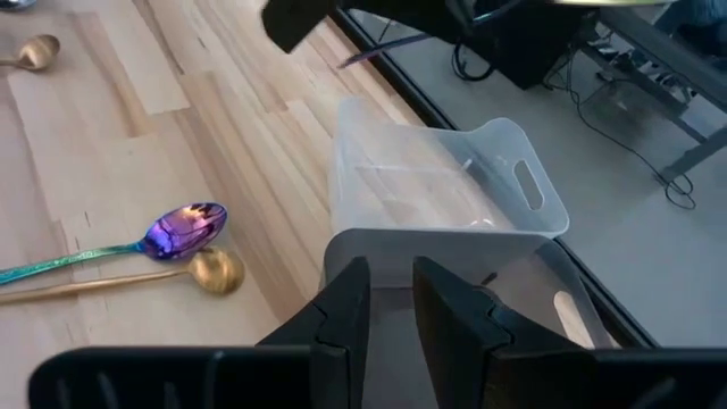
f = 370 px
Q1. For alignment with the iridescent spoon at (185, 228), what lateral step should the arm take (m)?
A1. Probably 0.143 m to the left.

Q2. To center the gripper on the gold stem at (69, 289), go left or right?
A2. My answer: left.

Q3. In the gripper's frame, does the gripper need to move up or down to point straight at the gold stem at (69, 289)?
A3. The gripper should go down.

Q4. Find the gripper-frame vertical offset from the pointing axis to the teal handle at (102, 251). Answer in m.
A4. The gripper should go 0.069 m down.

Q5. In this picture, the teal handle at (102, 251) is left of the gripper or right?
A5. Left, judging by the image.

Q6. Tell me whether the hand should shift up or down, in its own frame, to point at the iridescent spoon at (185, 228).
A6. The gripper should go down.

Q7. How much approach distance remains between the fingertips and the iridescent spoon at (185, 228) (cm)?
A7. 15.8 cm along the approach axis.

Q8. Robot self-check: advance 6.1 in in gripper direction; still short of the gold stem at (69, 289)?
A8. No

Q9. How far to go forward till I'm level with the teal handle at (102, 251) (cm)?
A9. Still 14.4 cm.

